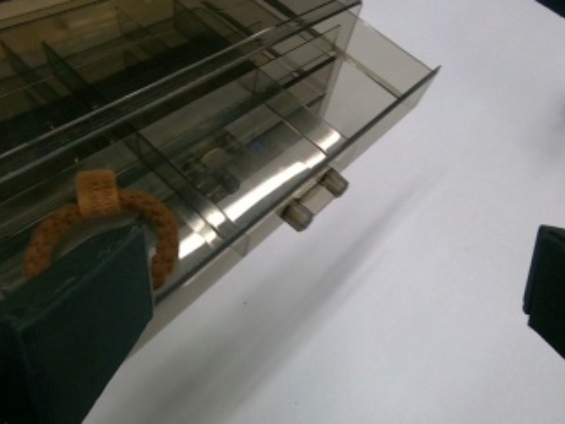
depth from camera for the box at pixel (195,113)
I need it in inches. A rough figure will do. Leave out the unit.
7
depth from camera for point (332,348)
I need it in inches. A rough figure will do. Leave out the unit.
9
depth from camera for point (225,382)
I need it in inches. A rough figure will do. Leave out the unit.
8
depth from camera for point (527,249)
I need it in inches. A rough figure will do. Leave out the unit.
11
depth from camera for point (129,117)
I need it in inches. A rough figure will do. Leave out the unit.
6
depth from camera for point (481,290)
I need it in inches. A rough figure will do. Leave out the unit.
10
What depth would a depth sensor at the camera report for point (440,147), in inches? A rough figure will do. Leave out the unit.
13
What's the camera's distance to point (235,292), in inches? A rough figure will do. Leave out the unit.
9
